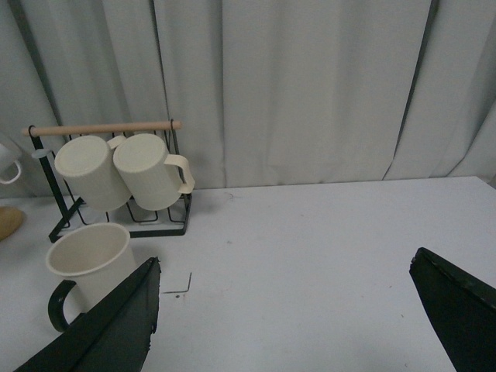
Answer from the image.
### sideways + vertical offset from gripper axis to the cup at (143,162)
Left: 15.3 cm and down: 11.0 cm.

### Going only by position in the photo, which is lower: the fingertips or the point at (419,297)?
The point at (419,297).

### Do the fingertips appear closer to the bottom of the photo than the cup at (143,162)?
Yes.

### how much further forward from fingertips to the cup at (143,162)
~30.9 cm.

